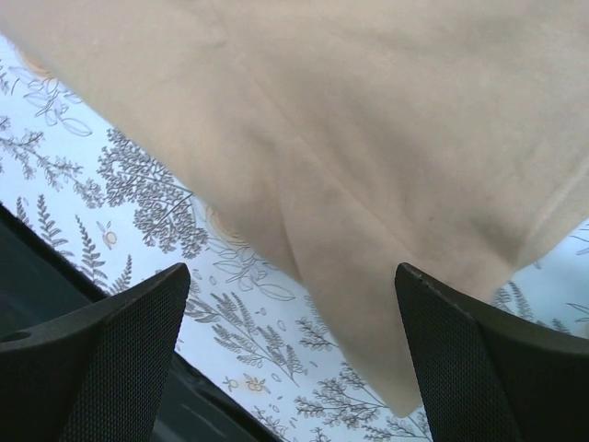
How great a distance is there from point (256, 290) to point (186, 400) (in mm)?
107

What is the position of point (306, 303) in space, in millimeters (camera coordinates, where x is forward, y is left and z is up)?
(198, -6, -43)

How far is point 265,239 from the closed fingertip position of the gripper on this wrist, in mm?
49

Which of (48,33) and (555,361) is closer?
(555,361)

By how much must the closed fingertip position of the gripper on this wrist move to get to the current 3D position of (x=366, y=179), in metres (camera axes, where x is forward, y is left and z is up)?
(0.022, -0.035, 0.041)

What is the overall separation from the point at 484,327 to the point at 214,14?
172 mm

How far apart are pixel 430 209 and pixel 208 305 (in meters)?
0.137

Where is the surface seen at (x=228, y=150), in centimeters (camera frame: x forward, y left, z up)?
(18.7, 3.4, 3.8)

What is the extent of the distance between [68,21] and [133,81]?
0.049m

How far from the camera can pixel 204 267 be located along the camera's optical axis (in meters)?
0.210

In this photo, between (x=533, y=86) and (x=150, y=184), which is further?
(x=150, y=184)

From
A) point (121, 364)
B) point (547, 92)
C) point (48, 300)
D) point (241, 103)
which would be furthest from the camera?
point (48, 300)

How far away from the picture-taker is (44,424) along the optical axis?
0.067 meters

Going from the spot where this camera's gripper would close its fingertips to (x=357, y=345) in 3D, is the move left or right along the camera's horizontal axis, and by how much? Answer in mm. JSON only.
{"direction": "right", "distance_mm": 35}

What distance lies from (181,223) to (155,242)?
0.024 metres

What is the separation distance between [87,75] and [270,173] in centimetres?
11.7

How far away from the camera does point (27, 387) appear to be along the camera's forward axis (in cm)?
6.0

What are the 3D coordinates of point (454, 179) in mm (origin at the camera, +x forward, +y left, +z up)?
(160, -71, 20)

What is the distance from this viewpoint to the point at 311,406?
21.6 centimetres

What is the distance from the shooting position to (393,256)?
0.176 metres

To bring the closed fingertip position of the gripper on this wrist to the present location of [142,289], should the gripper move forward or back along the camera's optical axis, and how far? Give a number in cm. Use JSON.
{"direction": "back", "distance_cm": 3.8}

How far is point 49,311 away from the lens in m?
0.257

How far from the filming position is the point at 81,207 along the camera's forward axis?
0.224 meters

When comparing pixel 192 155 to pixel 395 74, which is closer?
pixel 395 74

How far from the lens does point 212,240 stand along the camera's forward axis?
0.204 metres

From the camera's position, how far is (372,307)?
0.185 metres

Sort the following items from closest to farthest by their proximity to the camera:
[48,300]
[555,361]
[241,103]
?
[555,361], [241,103], [48,300]
